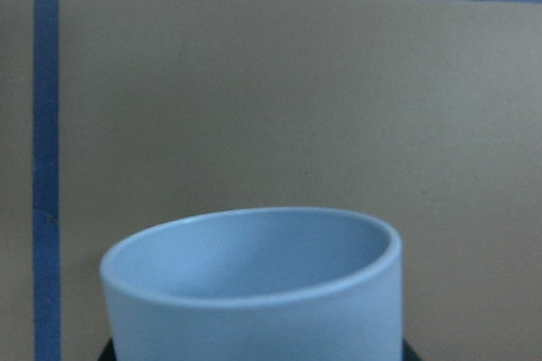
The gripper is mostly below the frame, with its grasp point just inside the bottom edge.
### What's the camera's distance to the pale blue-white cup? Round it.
Approximately 12 centimetres.

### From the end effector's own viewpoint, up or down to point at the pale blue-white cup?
Go up to aim at the pale blue-white cup.

